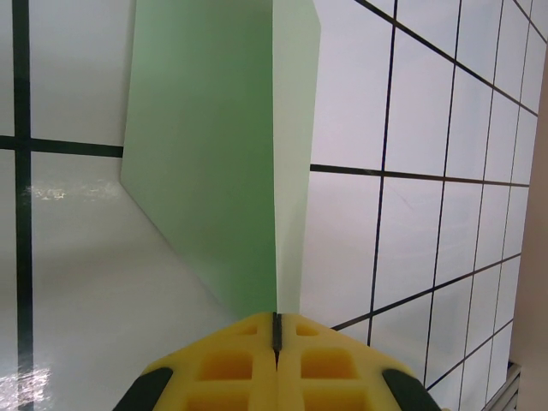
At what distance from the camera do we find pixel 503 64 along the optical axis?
36.6 centimetres

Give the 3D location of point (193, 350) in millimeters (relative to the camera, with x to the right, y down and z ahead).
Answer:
(-16, 30, 70)

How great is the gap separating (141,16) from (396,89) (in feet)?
0.573

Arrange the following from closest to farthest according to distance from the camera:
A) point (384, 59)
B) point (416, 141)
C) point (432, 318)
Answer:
point (384, 59)
point (416, 141)
point (432, 318)

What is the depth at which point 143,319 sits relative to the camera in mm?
132

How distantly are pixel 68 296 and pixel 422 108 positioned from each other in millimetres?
258

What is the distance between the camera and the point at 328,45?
18.4 cm

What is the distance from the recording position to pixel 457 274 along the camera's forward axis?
0.340m

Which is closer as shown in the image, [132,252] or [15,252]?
[15,252]

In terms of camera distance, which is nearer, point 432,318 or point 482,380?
point 432,318

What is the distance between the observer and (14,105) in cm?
10.0

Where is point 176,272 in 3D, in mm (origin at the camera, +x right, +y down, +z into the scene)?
(-39, 27, 140)

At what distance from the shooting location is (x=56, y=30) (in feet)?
0.343

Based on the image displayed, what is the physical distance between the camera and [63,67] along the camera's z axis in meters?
0.107

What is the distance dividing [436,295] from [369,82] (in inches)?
8.27

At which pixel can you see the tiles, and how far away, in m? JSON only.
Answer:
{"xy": [78, 283], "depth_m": 0.116}

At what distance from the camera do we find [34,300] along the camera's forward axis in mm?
108

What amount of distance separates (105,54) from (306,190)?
11.1 cm
